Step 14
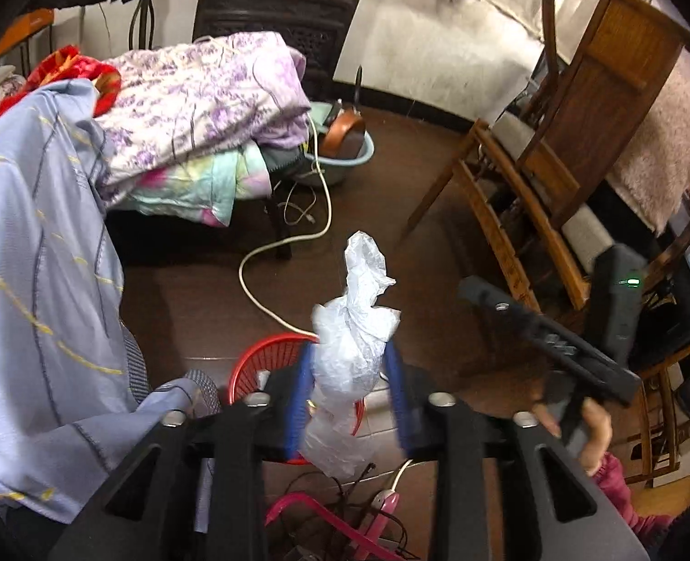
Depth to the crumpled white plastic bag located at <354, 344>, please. Around 4.7 inches.
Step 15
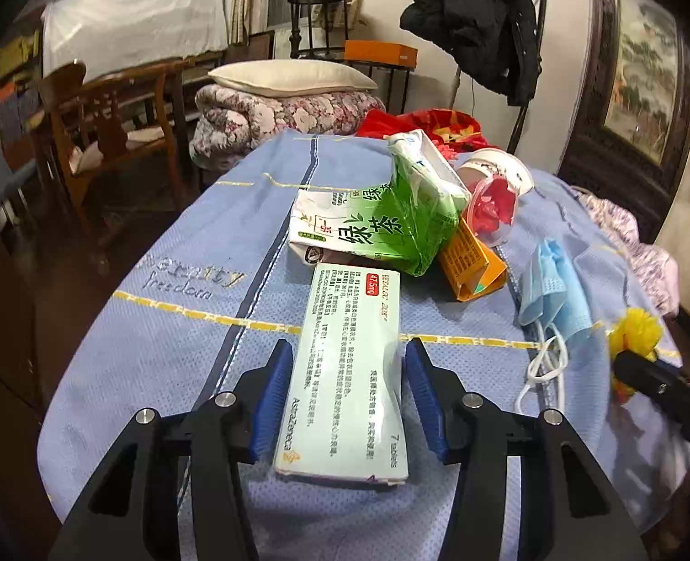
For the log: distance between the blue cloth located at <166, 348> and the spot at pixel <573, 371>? Around 8.7 inches.
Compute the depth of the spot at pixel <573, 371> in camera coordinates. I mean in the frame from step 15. Around 4.6 inches.
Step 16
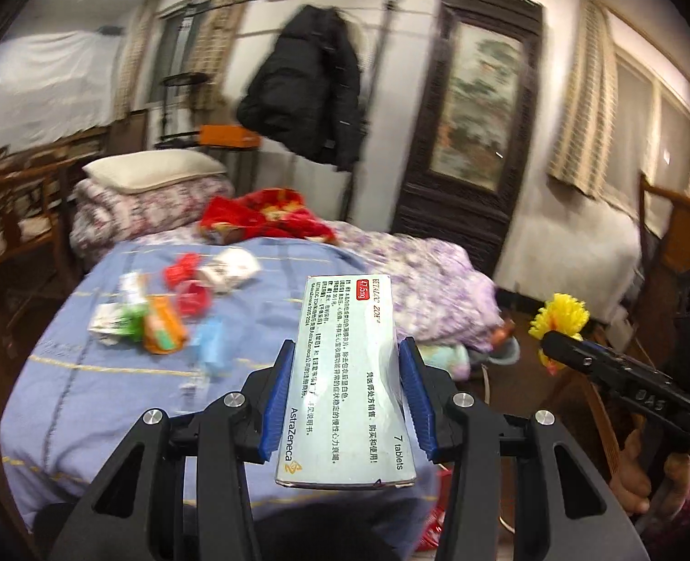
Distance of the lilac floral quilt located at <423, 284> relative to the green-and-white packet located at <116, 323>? Around 29.5 inches.
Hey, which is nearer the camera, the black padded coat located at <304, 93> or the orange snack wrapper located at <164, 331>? The orange snack wrapper.
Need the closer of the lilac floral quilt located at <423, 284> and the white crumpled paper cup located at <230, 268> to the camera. The white crumpled paper cup.
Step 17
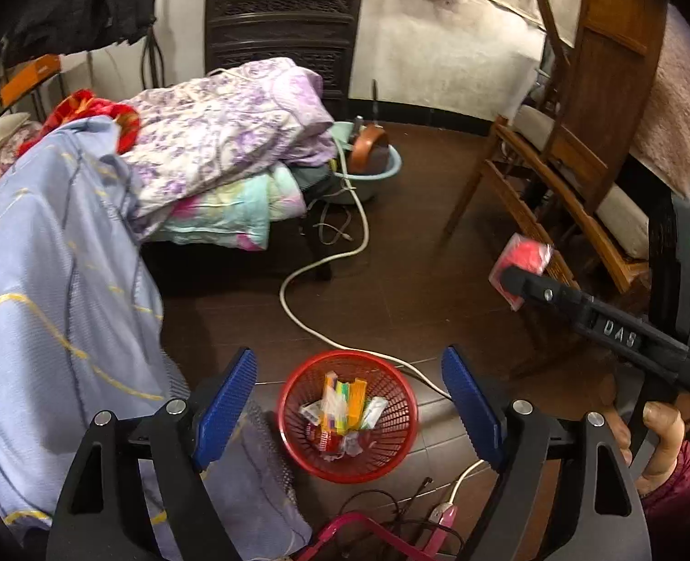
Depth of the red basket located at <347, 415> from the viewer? Around 17.2 inches.
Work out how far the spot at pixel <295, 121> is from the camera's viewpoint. Around 15.2 inches.
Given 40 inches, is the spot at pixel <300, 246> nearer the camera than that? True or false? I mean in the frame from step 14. True.
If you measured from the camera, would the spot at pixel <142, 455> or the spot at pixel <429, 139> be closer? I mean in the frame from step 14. The spot at pixel <142, 455>.
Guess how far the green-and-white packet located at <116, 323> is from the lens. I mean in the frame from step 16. Around 10.2 inches.
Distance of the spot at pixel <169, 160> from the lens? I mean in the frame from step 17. Around 15.3 inches.
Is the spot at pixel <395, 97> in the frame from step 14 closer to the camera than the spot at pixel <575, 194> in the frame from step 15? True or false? False.
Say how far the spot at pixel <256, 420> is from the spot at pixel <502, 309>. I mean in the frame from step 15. Around 5.9 inches.
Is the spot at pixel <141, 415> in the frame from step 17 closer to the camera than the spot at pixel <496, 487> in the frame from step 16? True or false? False.
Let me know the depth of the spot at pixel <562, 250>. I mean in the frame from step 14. Around 16.2 inches.
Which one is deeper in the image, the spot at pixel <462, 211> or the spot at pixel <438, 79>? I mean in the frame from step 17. The spot at pixel <438, 79>.
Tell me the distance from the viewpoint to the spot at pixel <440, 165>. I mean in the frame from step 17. Around 45.2 inches.
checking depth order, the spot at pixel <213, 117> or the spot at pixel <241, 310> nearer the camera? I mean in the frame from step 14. The spot at pixel <213, 117>.
